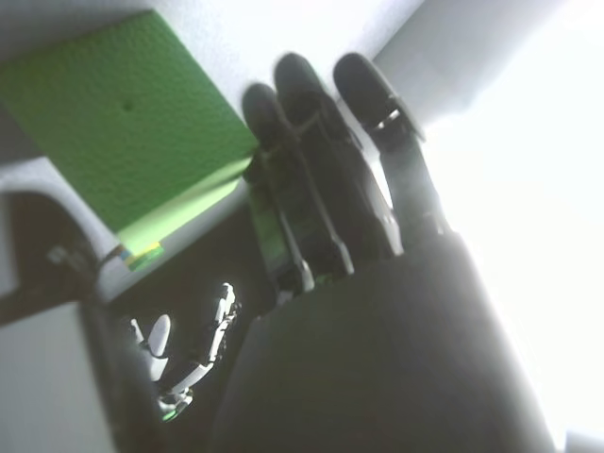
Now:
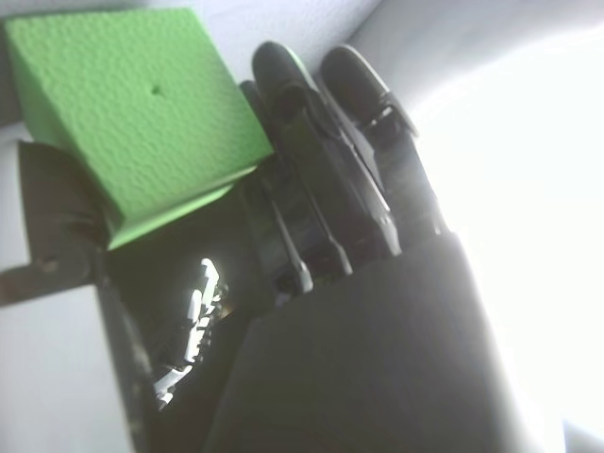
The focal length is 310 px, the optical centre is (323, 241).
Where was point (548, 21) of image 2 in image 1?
[433, 114]
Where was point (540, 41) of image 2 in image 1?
[431, 125]
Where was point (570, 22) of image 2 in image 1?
[445, 114]
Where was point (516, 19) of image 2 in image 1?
[416, 113]
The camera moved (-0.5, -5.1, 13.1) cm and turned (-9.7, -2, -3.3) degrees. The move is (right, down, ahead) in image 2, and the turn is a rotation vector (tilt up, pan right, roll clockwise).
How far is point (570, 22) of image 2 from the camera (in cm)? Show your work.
Same point in image 1: (445, 114)
Lens distortion: too large to triangulate
Estimated depth ≈ 22.1 cm
